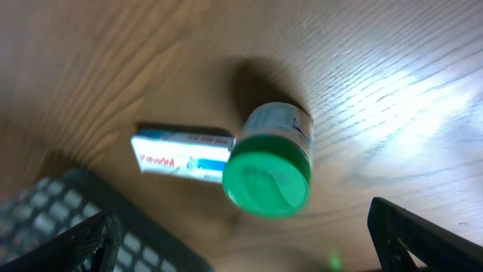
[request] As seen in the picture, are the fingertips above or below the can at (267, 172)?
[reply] below
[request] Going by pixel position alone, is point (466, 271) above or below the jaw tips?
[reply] below
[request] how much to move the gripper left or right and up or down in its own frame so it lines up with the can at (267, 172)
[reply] 0.8 inches to the right / 1.1 inches down
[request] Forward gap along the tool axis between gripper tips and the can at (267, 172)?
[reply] 3.1 inches
